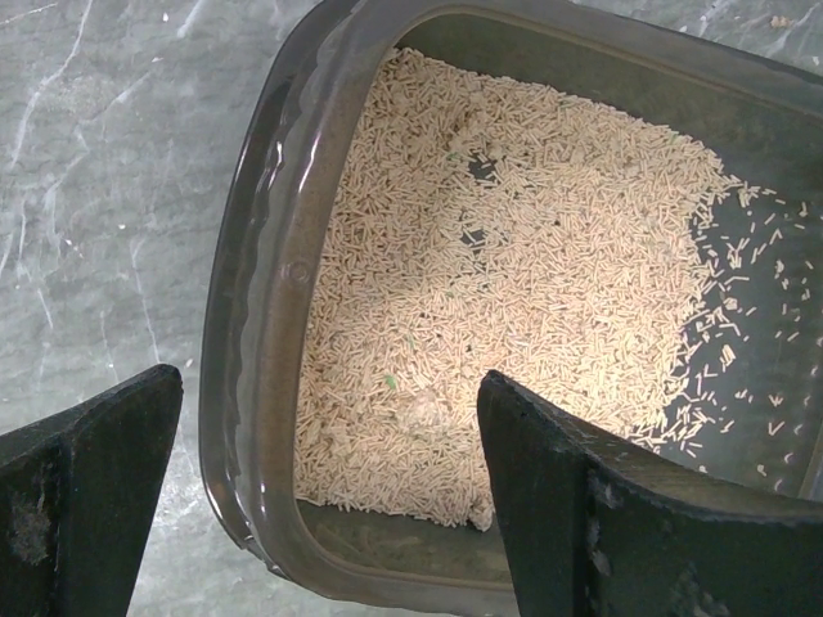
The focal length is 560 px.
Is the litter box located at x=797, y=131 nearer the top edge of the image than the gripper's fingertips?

Yes

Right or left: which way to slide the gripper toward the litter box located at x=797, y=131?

Right

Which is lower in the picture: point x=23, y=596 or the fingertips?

Point x=23, y=596

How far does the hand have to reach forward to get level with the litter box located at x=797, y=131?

Approximately 14.3 centimetres

